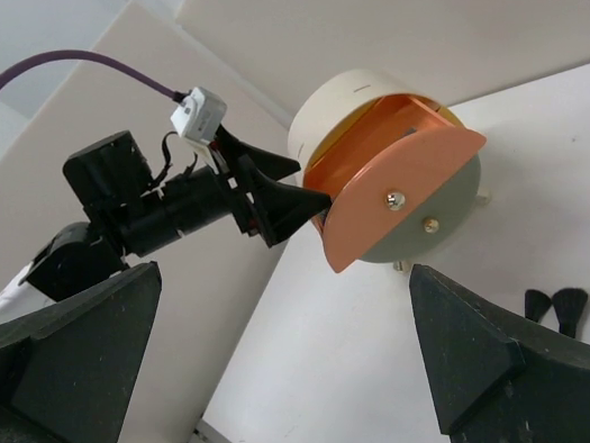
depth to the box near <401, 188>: 46.7 centimetres
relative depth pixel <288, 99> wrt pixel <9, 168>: 29.6 centimetres
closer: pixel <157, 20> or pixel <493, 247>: pixel <493, 247>
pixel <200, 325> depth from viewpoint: 94.3 centimetres
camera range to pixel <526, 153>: 62.3 centimetres
